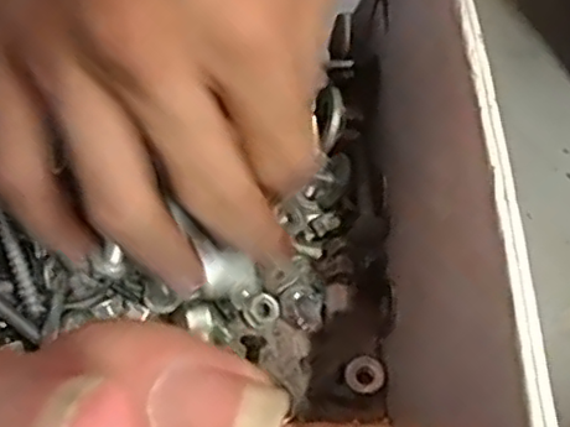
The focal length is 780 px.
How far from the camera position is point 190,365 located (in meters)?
0.079

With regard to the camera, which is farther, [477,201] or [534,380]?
[477,201]

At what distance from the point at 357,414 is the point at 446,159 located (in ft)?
0.281

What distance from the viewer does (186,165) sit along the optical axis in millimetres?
192

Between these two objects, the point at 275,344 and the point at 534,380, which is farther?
the point at 275,344

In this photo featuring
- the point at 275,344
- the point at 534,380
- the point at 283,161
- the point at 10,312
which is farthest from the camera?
the point at 275,344

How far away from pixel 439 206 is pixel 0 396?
0.195m

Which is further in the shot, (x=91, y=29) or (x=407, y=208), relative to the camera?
(x=407, y=208)

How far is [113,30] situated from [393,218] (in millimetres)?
129

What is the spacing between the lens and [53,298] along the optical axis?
242mm

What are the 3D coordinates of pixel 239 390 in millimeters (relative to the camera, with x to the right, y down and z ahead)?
(-4, 17, 76)

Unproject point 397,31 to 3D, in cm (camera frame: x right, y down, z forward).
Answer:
(3.8, -6.2, 27.0)

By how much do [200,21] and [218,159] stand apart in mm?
38

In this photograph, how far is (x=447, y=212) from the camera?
0.247 m

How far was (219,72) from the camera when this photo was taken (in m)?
0.175

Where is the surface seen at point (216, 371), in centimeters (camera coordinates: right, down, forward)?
(-0.7, 1.6, 7.8)

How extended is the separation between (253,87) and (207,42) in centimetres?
1.7

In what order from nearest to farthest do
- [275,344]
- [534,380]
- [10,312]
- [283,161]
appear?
[534,380]
[283,161]
[10,312]
[275,344]

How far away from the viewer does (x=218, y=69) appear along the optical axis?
174mm

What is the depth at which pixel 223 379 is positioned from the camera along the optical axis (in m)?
0.077

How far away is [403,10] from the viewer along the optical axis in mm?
264

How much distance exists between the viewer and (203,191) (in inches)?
7.83
